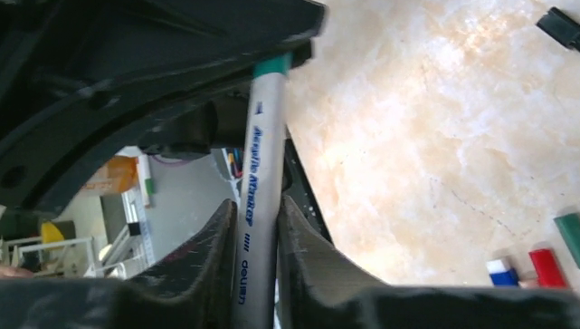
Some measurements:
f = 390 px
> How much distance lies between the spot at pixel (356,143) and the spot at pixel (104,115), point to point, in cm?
27.1 cm.
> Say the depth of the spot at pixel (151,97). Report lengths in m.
0.125 m.
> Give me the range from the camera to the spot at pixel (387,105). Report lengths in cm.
33.4 cm.
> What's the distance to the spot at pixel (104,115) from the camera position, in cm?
11.9 cm.
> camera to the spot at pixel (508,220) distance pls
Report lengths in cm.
26.8 cm.
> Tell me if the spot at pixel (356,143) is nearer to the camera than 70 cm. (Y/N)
Y.
